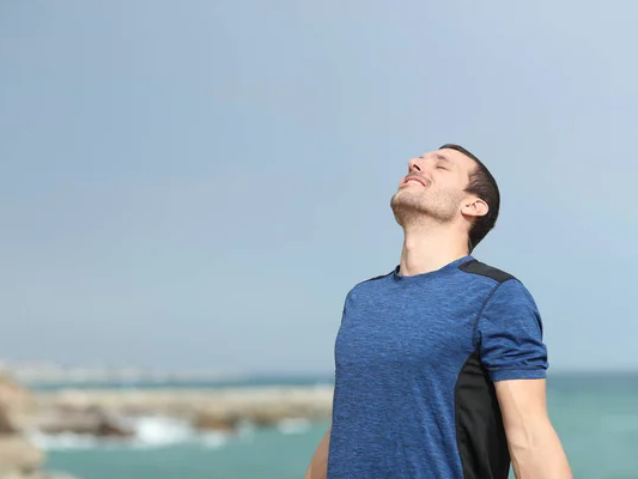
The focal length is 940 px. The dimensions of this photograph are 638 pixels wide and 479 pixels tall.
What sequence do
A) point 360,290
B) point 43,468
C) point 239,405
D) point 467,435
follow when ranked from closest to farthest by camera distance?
point 467,435 < point 360,290 < point 43,468 < point 239,405

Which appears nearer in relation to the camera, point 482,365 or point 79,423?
point 482,365

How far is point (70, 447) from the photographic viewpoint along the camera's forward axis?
2773 cm

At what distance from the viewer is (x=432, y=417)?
2.11 m

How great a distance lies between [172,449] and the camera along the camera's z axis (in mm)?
27232

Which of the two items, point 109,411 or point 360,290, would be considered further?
point 109,411

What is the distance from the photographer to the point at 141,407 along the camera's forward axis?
1491 inches

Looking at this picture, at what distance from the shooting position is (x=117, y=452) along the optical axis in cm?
2648

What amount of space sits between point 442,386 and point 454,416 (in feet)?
0.23

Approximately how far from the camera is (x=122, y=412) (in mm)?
37464

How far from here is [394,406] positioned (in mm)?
2154

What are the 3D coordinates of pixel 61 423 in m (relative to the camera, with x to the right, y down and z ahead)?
(-8.39, 5.99, 30.56)

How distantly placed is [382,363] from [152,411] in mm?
36233

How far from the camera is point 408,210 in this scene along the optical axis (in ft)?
7.67

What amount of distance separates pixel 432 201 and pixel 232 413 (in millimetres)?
36134

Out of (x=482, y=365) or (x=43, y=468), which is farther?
(x=43, y=468)

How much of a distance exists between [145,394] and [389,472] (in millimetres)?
44259

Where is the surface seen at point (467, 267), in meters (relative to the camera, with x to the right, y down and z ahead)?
(0.36, 0.07, 2.27)

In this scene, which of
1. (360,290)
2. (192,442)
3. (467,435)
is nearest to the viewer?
(467,435)

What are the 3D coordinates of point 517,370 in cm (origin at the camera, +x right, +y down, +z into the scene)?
(43, 29, 205)

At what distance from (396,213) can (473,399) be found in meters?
0.53

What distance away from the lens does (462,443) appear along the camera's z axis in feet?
6.84

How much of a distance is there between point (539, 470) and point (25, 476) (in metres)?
12.3
